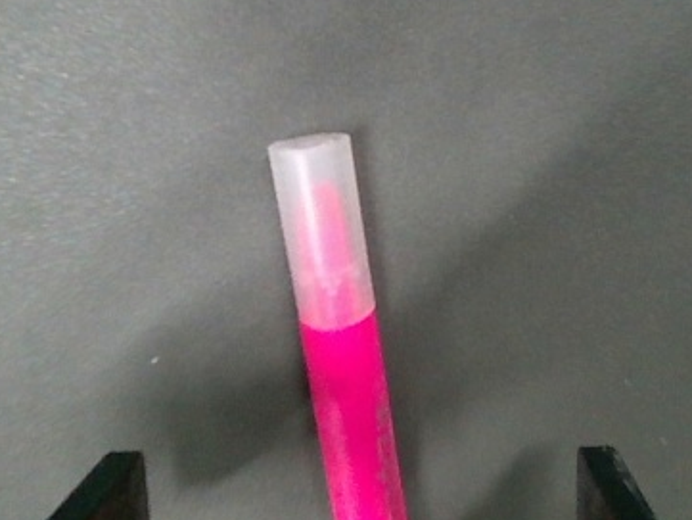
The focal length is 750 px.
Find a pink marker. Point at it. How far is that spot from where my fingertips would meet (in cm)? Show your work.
Where the fingertips would meet: at (365, 498), depth ≈ 16.4 cm
Pink marker: at (353, 423), depth ≈ 15.3 cm
Ahead = object depth - fingertip depth = 15.3 - 16.4 = -1.1 cm
Right of the fingertips ≈ -0.2 cm
Down from the fingertips ≈ -2.0 cm
Straight-line distance = √(ahead² + right² + down²) = √((-1.1)² + (-0.2)² + (-2.0)²) = 2.3 cm
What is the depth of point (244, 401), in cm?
16.1
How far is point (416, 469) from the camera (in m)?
0.170
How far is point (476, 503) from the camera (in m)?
0.174
